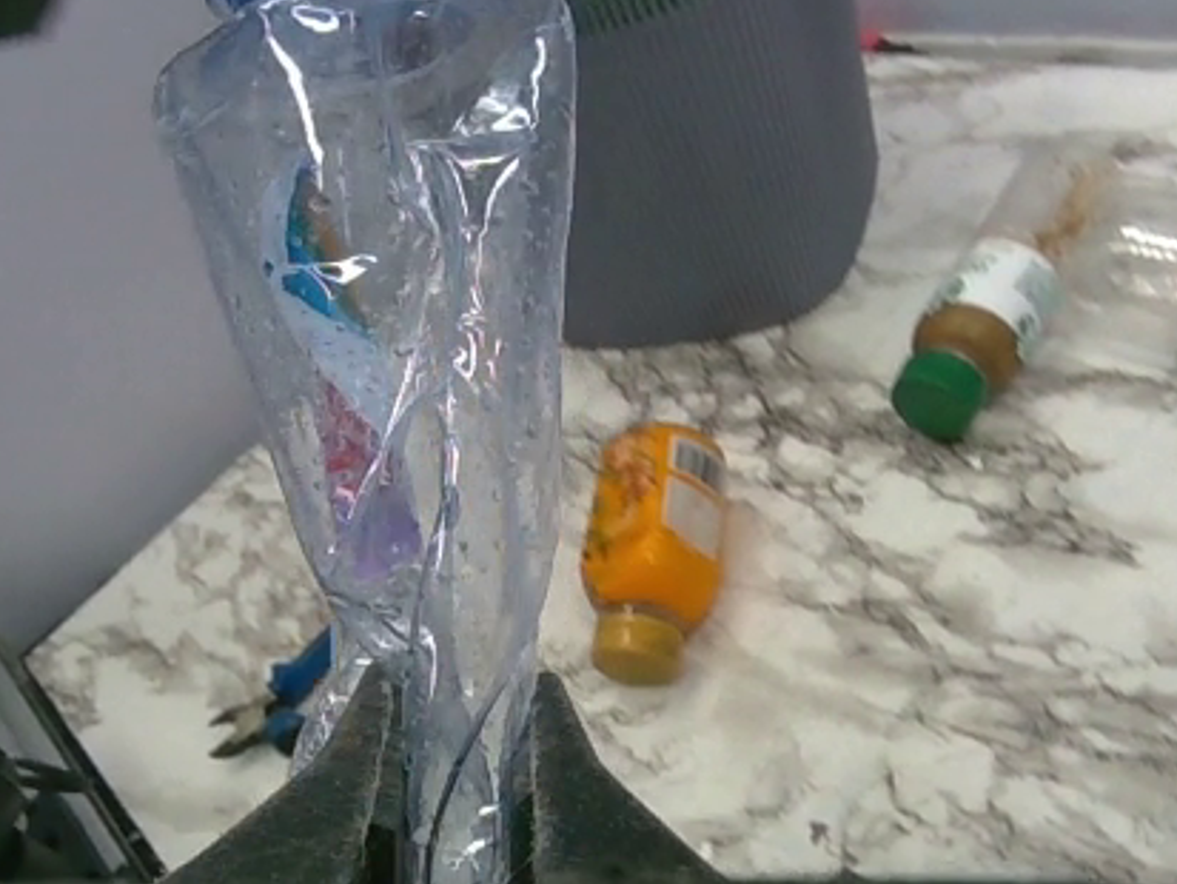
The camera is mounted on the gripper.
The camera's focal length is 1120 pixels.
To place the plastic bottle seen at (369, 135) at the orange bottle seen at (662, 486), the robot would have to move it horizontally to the right in the image.
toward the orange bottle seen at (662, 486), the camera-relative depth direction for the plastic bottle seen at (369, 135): farther
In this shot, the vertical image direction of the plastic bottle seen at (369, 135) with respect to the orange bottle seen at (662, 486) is up.
